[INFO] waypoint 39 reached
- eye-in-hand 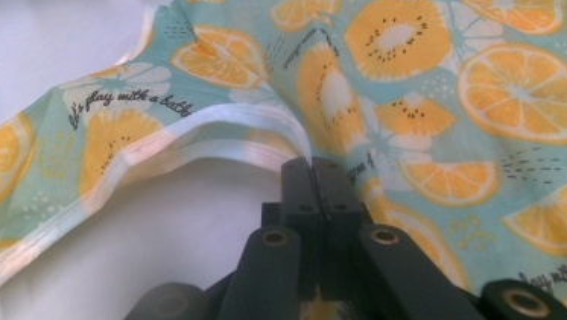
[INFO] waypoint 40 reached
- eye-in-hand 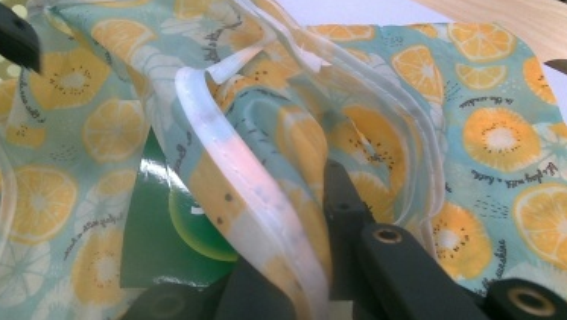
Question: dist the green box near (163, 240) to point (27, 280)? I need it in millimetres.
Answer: 149

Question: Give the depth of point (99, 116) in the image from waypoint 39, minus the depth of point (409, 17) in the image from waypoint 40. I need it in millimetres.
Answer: -163

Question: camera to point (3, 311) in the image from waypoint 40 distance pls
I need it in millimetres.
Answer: 184

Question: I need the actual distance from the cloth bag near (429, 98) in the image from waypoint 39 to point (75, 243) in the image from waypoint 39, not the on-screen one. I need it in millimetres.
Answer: 136

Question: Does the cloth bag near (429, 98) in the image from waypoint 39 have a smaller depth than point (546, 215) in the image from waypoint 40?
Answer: Yep

